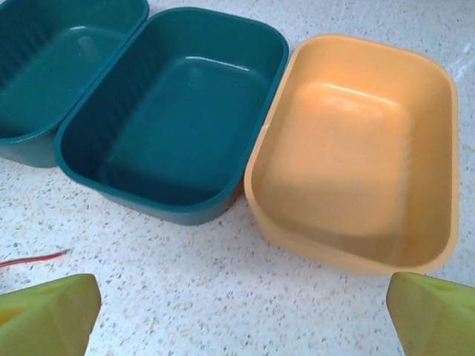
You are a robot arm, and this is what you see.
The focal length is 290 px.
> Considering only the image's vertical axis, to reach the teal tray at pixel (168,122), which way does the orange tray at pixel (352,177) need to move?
Up.
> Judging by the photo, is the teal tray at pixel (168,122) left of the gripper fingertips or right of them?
Left.
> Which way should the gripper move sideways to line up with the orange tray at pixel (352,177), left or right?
Right.
